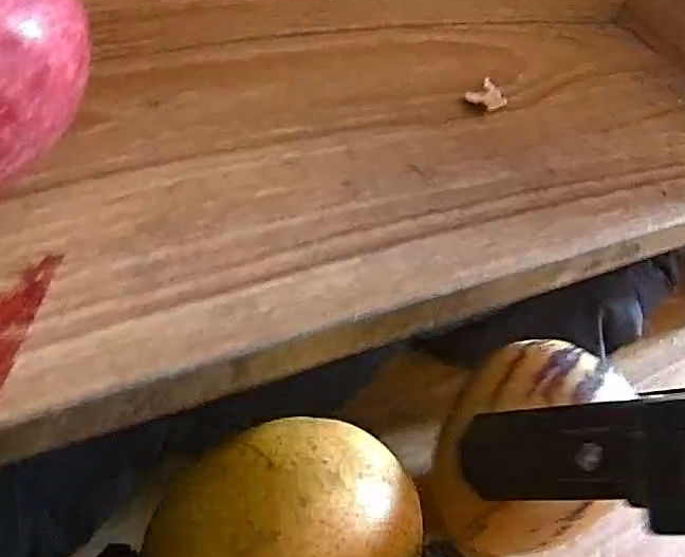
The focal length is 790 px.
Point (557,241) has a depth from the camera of 7.3 in.
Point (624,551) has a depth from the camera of 8.0 in.
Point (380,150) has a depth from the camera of 7.7 in.
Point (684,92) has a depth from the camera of 10.7 in.
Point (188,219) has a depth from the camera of 6.4 in.
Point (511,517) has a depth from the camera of 6.2 in.
